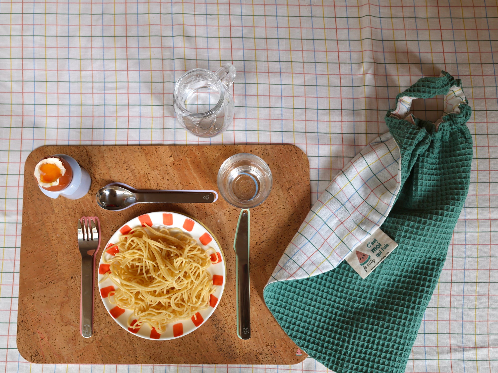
Question: Along the viewing direction, how far away is the white plate in mm?
Answer: 511

Question: How much distance separates the camera from the cooked spaghetti in mm?
Answer: 508

Question: Tell me how far into the scene the cork placemat sits, measured from the camera. I need it in mm.
Answer: 527

